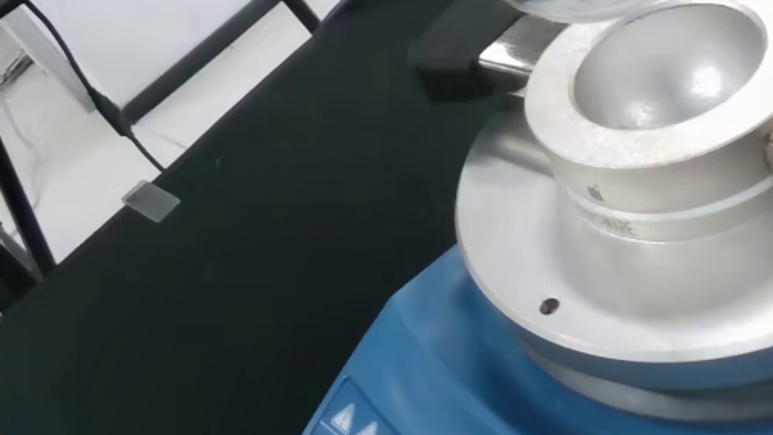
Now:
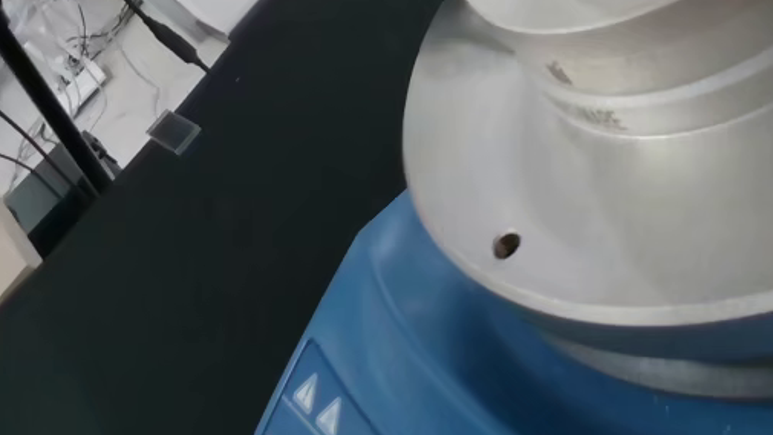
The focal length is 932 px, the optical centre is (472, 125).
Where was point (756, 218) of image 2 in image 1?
[723, 298]
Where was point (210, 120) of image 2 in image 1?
[190, 193]
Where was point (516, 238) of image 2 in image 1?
[556, 301]
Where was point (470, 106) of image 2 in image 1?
[511, 208]
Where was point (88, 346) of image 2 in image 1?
[69, 388]
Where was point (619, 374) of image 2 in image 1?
[613, 403]
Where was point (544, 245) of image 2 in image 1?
[576, 307]
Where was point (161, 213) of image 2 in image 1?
[142, 273]
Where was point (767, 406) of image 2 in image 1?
[712, 429]
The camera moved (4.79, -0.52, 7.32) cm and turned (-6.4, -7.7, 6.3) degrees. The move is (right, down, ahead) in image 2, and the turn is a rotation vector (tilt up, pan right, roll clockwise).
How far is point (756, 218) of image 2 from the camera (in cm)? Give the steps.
In image 1: (723, 298)
Lens distortion: small
Corrected for the turn = (723, 298) rotated by (6.4, 7.7, -6.3) degrees = (871, 161)
Disparity in x = 871 - 756 = 115 px
Pixels from centre = 871 - 472 = 399 px
Depth = (focal length * move right - pixels from centre * move ahead) / disparity = (932 * 4.79 - 399 * 7.32) / 115 = (4464.28 - 2920.68) / 115 = 1543.6 / 115 = 13.4 cm
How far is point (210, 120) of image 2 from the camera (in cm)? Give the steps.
In image 1: (190, 193)
Lens distortion: small
Corrected for the turn = (190, 193) rotated by (6.4, 7.7, -6.3) degrees = (326, 111)
Disparity in x = 326 - 210 = 116 px
Pixels from centre = 326 - 472 = -146 px
Depth = (focal length * move right - pixels from centre * move ahead) / disparity = (932 * 4.79 - (-146) * 7.32) / 116 = (4464.28 - (-1068.72)) / 116 = 5533 / 116 = 47.7 cm
